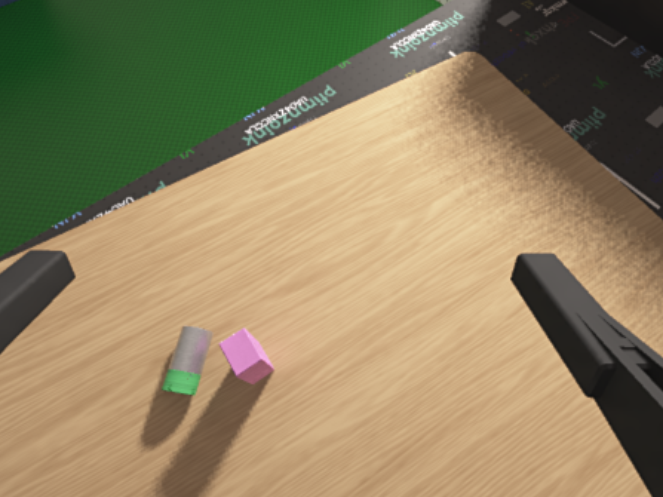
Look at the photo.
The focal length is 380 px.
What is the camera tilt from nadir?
Approx. 24 deg.
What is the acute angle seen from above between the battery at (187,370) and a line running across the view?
Approx. 81 deg.
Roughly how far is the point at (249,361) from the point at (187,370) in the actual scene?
Approx. 6.7 cm.
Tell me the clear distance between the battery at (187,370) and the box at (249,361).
Approx. 2.3 cm.
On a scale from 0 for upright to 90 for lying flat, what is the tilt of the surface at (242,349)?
Approx. 90 deg.
